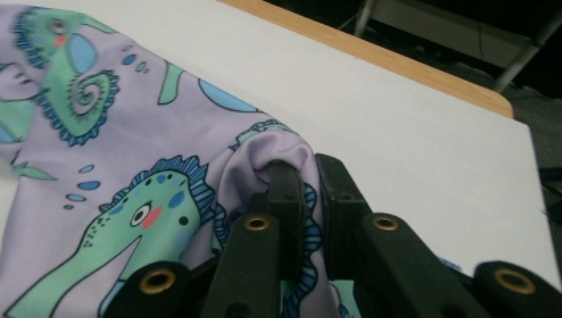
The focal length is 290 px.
What distance is the spot at pixel (57, 247) from the camera at (cm)? Tell me briefly.
Relative to the camera, the spot at pixel (57, 247) sits at a depth of 14.1 centimetres.
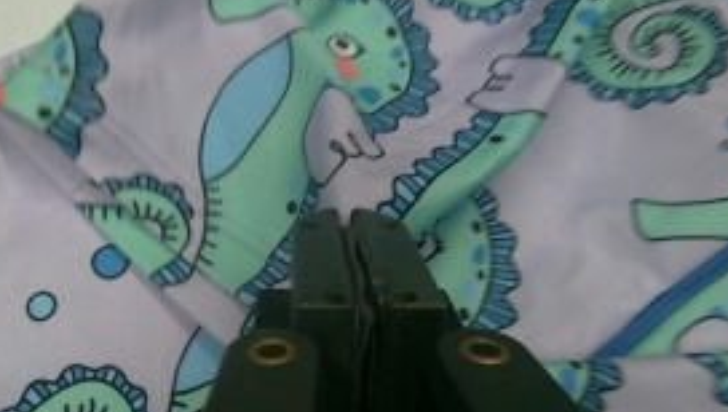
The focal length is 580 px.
What distance is the spot at pixel (496, 76) from the camera at (cm)? Tell me briefly.
Relative to the camera, the spot at pixel (496, 76) sits at a depth of 15.6 centimetres.
